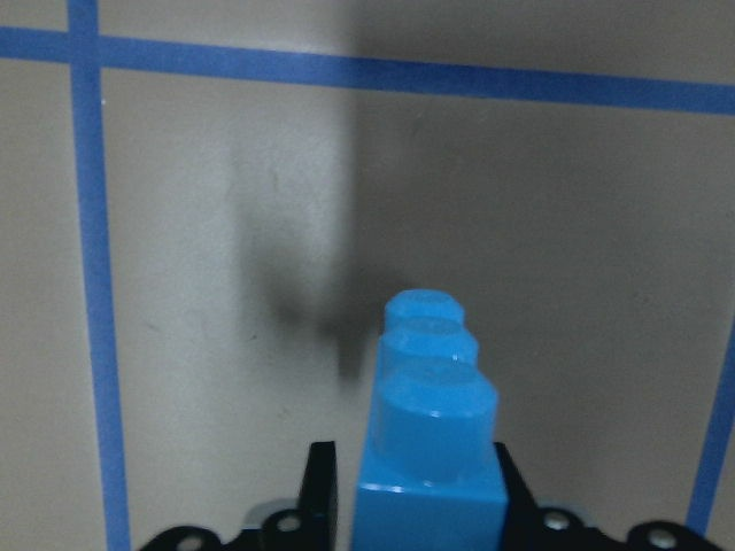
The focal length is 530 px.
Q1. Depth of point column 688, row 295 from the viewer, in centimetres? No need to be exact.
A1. Approx. 21 cm

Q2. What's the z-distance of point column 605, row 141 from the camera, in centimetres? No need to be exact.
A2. Approx. 20 cm

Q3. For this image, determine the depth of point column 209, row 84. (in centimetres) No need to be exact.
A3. Approx. 19 cm

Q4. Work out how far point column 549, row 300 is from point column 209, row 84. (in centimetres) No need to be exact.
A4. Approx. 15 cm

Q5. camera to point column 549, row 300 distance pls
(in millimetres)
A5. Approx. 214 mm

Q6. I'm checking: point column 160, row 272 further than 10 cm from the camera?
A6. Yep

